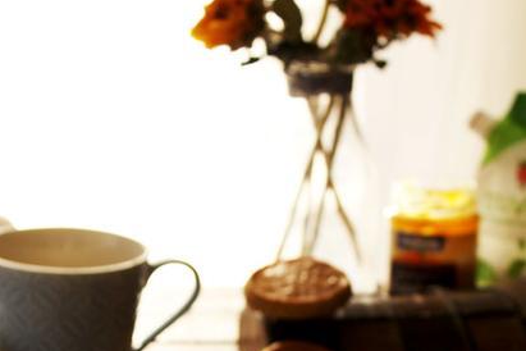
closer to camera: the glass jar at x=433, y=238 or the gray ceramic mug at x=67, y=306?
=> The gray ceramic mug.
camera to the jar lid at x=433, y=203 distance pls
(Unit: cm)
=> 125.1cm.
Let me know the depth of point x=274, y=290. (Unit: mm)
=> 1119mm.
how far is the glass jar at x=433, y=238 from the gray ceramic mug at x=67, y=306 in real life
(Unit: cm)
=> 30.3cm.
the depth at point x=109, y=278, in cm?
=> 104.3cm.
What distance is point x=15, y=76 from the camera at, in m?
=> 1.599m.
